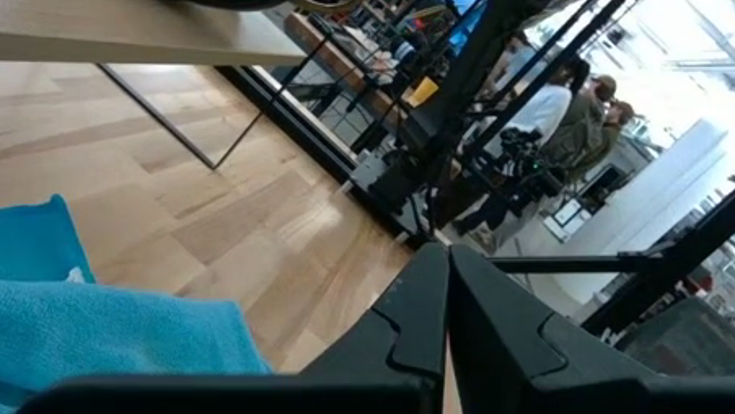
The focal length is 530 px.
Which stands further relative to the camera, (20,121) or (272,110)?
(272,110)

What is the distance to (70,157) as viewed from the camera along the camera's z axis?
40.1cm

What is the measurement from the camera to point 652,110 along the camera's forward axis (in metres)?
3.951

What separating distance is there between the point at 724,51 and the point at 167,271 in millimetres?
4498

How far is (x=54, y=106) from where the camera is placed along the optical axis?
432 mm

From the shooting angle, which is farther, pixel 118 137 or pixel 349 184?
pixel 349 184

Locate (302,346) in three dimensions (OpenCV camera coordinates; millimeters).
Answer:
(-51, 110, 431)

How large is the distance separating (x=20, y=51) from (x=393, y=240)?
2.017ft

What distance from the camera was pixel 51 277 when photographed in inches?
11.69

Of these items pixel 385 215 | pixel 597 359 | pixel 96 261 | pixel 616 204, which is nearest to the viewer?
pixel 597 359

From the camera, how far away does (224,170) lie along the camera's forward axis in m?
0.558

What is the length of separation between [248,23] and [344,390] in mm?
424

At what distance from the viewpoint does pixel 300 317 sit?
46.0 cm

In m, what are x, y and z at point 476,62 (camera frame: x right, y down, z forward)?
(0.145, -0.190, 0.679)

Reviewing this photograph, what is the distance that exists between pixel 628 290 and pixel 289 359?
56.2cm

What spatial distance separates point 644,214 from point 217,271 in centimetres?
415.6

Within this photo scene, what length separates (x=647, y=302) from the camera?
2.441 ft

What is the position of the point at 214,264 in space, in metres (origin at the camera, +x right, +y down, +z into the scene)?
(-0.120, 0.045, 0.429)

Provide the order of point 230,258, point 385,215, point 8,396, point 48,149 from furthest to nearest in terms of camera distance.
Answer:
1. point 385,215
2. point 230,258
3. point 48,149
4. point 8,396

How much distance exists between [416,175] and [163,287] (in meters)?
0.467

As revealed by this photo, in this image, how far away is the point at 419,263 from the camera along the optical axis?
0.093 m

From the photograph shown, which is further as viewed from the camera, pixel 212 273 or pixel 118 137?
pixel 118 137

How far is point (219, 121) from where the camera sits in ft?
2.121
